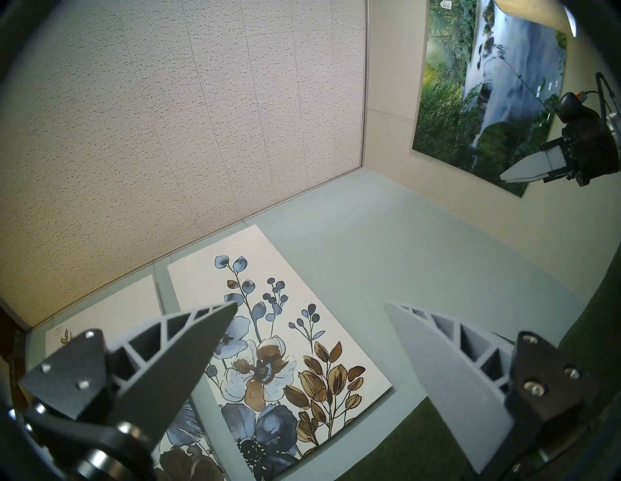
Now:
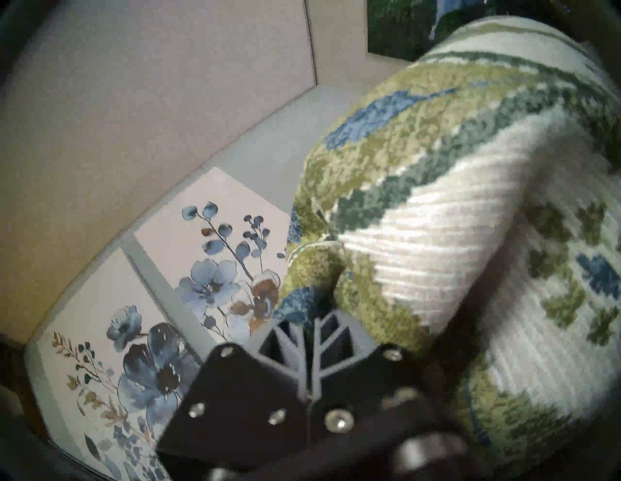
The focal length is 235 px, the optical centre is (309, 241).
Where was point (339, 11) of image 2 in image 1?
[394, 107]
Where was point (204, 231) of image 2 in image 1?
[229, 282]
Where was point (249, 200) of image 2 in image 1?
[277, 264]
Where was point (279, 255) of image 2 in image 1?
[290, 324]
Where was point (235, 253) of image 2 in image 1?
[251, 312]
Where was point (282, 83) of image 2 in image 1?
[330, 161]
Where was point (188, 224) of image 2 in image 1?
[217, 272]
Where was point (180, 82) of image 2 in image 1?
[242, 146]
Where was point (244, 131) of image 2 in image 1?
[288, 196]
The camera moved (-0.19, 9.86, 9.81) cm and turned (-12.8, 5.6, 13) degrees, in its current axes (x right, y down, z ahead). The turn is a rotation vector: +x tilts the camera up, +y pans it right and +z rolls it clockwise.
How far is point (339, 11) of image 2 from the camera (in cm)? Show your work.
Match in image 1: (394, 107)
Lens distortion: too large to triangulate
Estimated depth ≈ 129.8 cm
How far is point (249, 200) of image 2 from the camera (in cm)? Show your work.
Match in image 1: (277, 264)
Lens distortion: small
With the camera's turn undone = (277, 264) rotated by (12.8, -5.6, -13) degrees = (253, 221)
Disparity in y = 221 − 200 = 21 px
Pixels from centre = 221 − 241 = -20 px
Depth = (focal length × move down − pixels from centre × move ahead) / disparity = (235 × 9.86 − (-20) × 9.81) / 21 = (2317.1 − (-196.2)) / 21 = 2513.3 / 21 = 119.7 cm
